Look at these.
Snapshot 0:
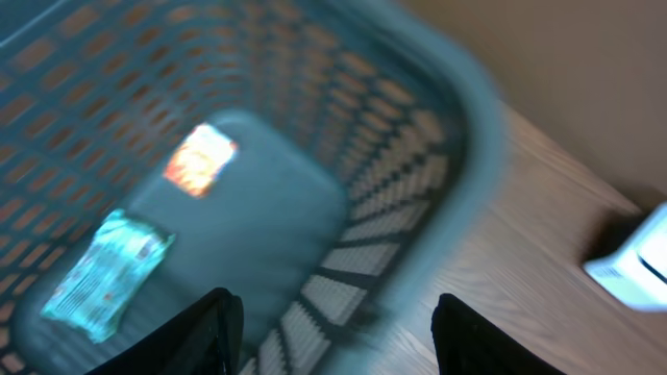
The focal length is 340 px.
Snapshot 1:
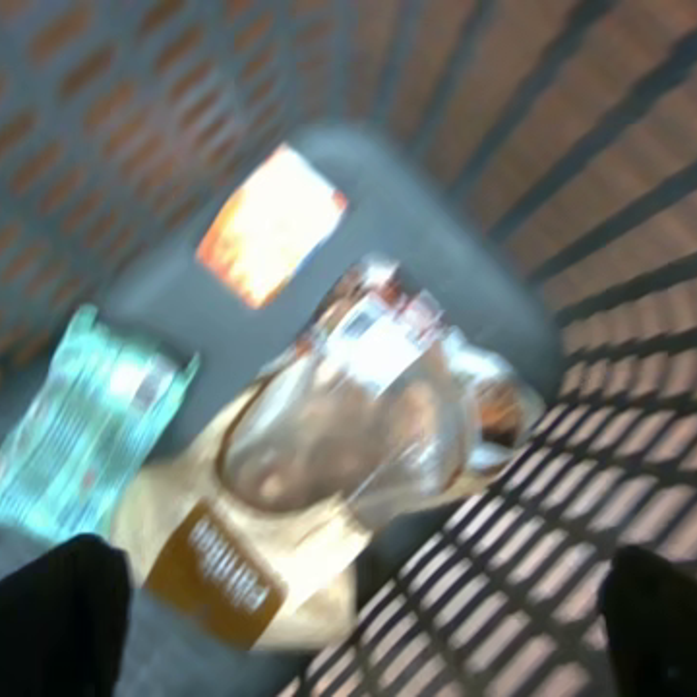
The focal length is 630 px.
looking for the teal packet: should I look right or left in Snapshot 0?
left
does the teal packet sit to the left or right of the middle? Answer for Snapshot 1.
left
